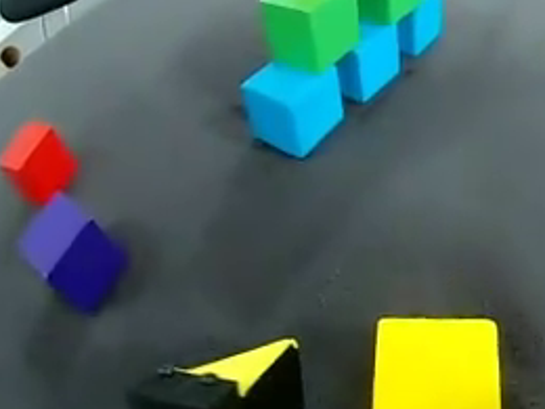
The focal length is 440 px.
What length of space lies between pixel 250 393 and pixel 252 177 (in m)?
0.118

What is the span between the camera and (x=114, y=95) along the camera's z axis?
27.3cm

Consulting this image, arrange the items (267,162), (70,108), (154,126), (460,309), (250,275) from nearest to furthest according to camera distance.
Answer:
(460,309) → (250,275) → (267,162) → (154,126) → (70,108)

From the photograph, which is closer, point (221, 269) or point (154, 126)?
point (221, 269)

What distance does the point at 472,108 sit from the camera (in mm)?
186

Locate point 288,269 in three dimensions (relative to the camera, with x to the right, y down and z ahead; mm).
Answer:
(5, 24, 162)

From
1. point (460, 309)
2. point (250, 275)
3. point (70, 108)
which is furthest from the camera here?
point (70, 108)

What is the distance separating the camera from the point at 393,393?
0.097 meters

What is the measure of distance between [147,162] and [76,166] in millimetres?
52

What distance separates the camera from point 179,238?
0.186 metres

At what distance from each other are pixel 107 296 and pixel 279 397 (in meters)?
0.104

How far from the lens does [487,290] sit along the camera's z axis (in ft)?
0.440

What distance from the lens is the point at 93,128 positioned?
25.6cm

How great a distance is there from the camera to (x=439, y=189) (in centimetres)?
16.5

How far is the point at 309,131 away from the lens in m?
0.184

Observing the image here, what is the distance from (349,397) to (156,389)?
6.9 centimetres

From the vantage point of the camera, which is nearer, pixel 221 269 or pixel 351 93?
pixel 221 269

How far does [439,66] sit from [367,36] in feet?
0.168

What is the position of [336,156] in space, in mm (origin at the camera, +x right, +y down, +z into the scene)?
(28, -21, 190)

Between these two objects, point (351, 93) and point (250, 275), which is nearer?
point (250, 275)

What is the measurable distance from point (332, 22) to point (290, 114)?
4.0cm

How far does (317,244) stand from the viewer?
0.165 metres

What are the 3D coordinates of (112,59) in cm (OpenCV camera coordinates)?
(-12.9, -10.1, 30.8)
